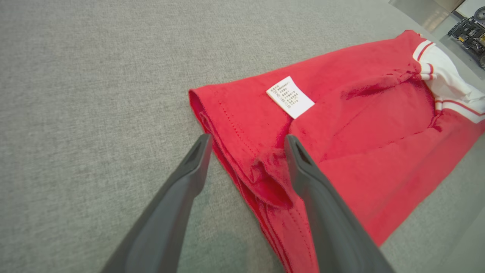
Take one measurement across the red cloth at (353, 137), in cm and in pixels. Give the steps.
True size ≈ 17.6 cm
Edges: (318, 56), (394, 230)
Size in the image = √((394 − 318)² + (230 − 56)²) = 190 px
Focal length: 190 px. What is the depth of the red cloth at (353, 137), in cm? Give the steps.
Distance = focal length × true size / size in the image = 190 × 17.6 / 190 = 17.6 cm
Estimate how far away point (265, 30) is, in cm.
21.4
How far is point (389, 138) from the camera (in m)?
0.182
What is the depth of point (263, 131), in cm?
14.1
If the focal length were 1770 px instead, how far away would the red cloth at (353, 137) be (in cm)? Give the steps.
Distance = focal length × true size / size in the image = 1770 × 17.6 / 190 = 164.0 cm
